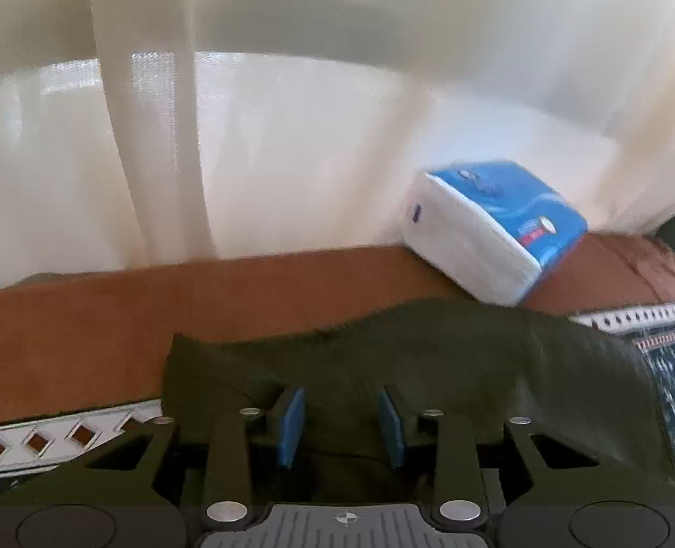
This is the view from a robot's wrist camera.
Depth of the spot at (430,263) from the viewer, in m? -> Depth: 0.268 m.
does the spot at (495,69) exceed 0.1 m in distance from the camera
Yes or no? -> Yes
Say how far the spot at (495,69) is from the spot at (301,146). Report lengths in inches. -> ~5.3 in
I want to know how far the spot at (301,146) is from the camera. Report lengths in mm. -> It's roughly 216 mm from the lens.
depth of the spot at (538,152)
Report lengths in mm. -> About 292 mm from the camera.
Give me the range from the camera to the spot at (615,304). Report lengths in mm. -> 317 mm, roughly.
